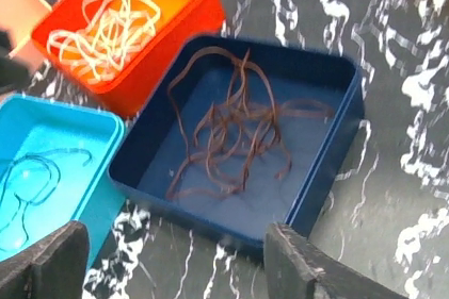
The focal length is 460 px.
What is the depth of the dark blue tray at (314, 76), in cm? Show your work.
Real size ≈ 19.4 cm
Opposite edges: (154, 91), (335, 174)
Size in pixels = √((335 − 154)² + (174 − 91)²) = 199 px
Distance from the camera = focal length × real size / size in pixels = 460 × 19.4 / 199 = 44.8 cm
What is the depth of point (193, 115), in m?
0.50
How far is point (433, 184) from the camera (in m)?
0.38
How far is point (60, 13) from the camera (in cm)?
59.9
